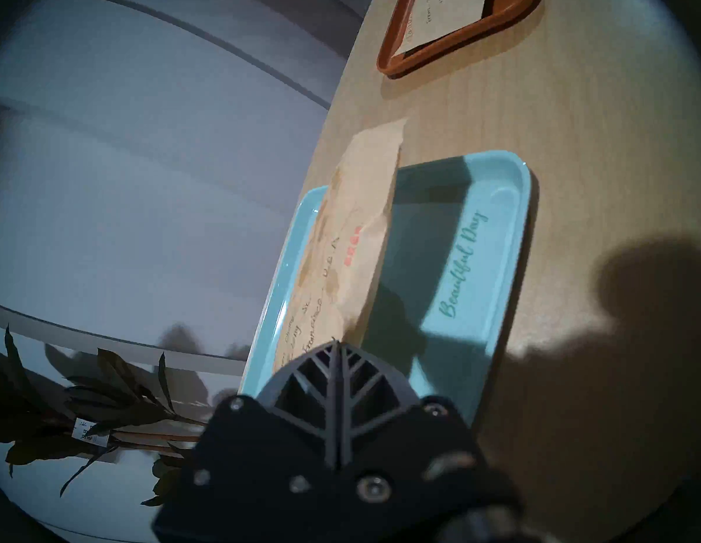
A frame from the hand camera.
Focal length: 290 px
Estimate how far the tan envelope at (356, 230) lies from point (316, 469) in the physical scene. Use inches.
It's about 3.4 inches.

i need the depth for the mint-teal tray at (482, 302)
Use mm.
Close to 134 millimeters.

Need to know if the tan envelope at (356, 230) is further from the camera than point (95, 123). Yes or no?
no

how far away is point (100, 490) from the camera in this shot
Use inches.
That's 39.3 inches.

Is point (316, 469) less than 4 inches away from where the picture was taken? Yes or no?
yes

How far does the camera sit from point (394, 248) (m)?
Approximately 0.193 meters.

